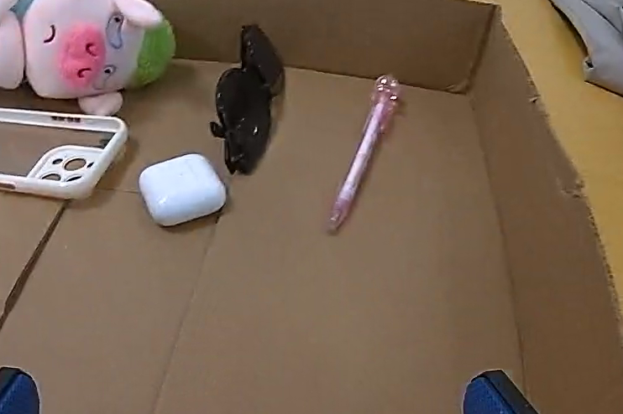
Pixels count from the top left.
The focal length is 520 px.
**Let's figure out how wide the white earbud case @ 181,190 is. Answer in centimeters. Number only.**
4

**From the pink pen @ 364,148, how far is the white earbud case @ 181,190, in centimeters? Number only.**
12

